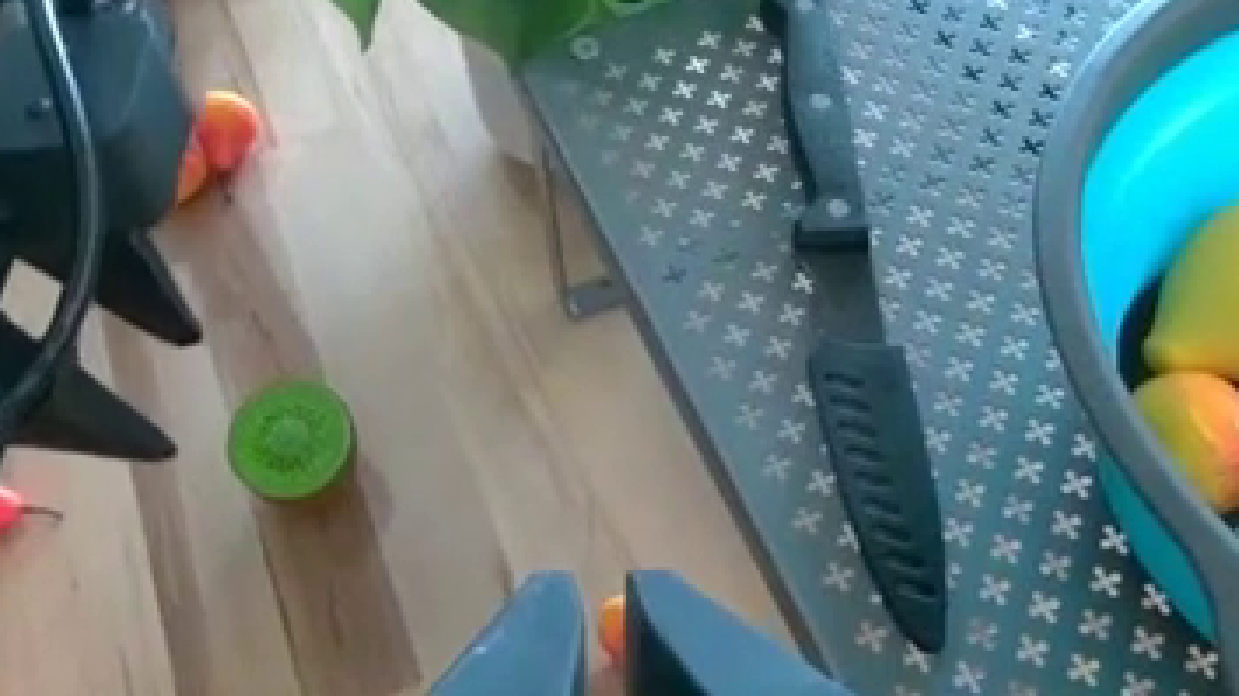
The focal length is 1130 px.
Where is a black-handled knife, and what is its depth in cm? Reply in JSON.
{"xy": [855, 361], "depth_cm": 29.0}
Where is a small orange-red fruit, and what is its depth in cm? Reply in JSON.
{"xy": [1205, 442], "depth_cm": 24.1}
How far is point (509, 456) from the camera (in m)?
0.449
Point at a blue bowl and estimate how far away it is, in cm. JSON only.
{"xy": [1188, 173], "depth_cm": 25.9}
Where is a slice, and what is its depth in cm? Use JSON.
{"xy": [292, 442], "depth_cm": 42.6}
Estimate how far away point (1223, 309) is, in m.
0.252
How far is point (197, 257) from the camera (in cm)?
51.8
